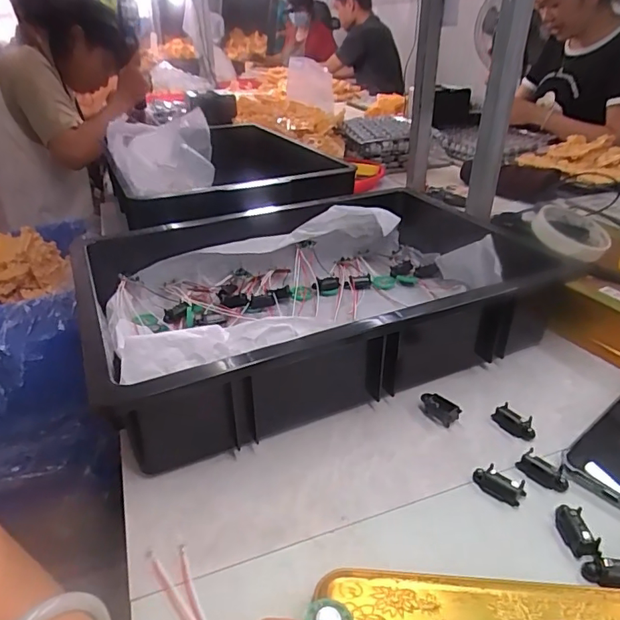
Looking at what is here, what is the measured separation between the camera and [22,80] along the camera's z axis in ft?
3.78

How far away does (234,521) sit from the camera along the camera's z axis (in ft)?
1.12

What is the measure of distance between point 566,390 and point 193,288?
41.3cm

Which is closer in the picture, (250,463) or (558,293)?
(250,463)

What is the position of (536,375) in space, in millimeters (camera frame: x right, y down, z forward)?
(215, 63, 470)

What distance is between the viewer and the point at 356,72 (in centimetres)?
228.6

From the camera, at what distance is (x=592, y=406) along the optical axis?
42.6 cm

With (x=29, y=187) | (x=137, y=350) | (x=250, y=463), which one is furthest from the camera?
(x=29, y=187)

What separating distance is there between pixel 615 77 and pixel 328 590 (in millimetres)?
1372

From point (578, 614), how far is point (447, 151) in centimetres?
111.6

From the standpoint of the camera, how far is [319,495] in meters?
0.36

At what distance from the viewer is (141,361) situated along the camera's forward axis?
0.35 m

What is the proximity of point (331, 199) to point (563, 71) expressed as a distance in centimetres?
99.6

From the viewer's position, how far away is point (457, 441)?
0.40 meters

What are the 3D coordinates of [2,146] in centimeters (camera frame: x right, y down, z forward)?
(-79.5, -42.1, 127.7)

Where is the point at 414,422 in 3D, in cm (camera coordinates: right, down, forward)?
(8.9, 9.6, 42.2)

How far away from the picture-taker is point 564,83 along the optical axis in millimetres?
1303

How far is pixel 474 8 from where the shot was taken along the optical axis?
2.33m

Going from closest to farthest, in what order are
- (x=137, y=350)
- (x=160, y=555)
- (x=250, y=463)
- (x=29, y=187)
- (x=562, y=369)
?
(x=160, y=555), (x=137, y=350), (x=250, y=463), (x=562, y=369), (x=29, y=187)

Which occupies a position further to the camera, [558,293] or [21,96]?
[21,96]

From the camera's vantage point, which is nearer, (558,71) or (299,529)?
(299,529)

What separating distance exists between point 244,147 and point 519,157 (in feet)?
2.07

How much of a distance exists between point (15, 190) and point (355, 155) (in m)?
0.93
